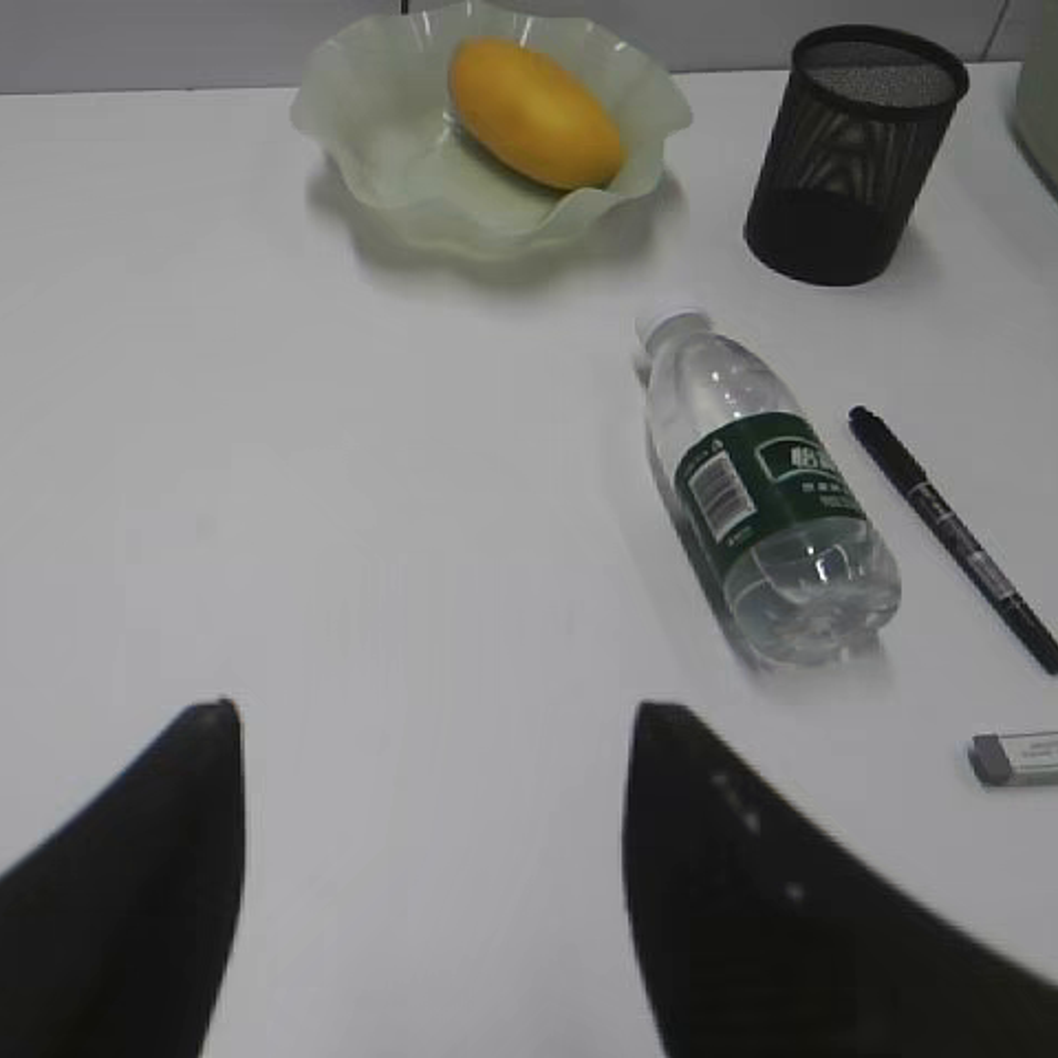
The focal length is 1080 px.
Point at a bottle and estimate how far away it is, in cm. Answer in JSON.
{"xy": [807, 574], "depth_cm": 38.3}
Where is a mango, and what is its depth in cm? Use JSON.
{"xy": [523, 104], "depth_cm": 58.2}
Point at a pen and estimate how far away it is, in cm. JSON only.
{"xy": [895, 461], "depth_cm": 47.5}
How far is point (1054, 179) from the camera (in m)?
0.63
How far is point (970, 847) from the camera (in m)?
0.37
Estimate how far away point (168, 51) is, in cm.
66.1
